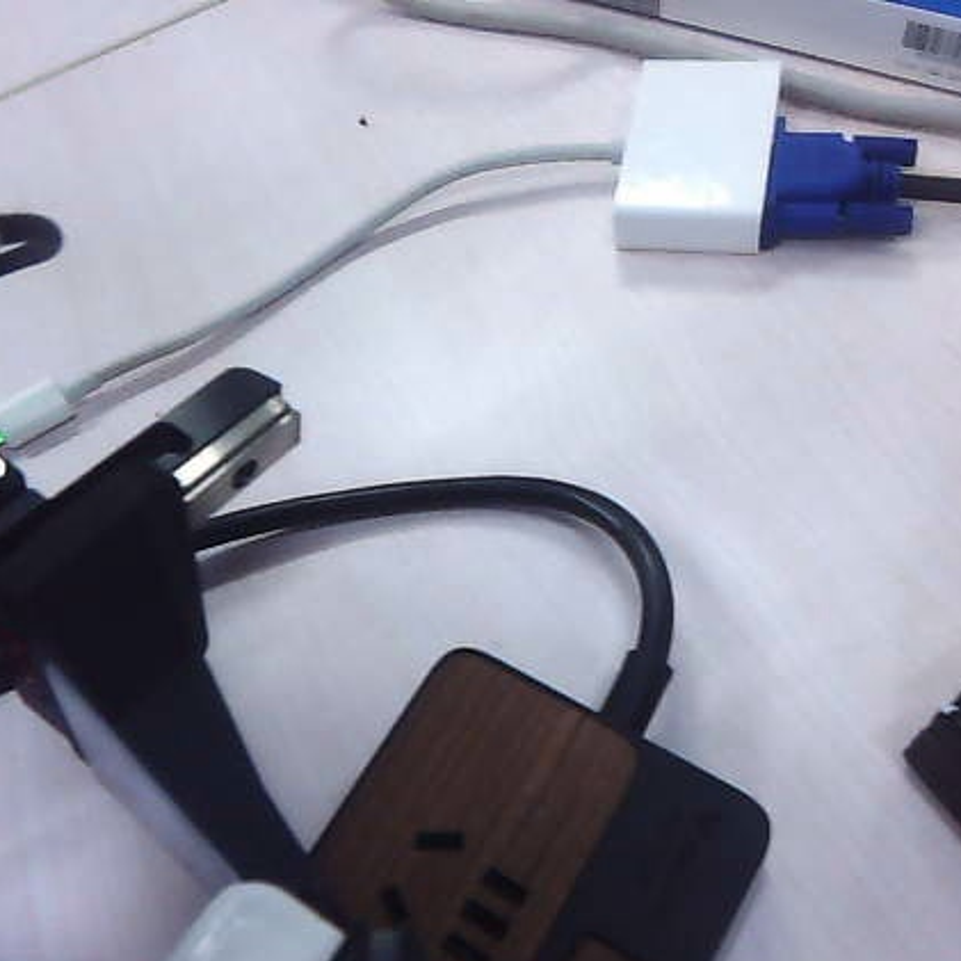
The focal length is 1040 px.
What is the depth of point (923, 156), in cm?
29.0
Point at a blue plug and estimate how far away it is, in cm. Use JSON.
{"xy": [834, 188], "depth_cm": 27.2}
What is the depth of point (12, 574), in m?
0.142
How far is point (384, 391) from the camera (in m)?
0.284
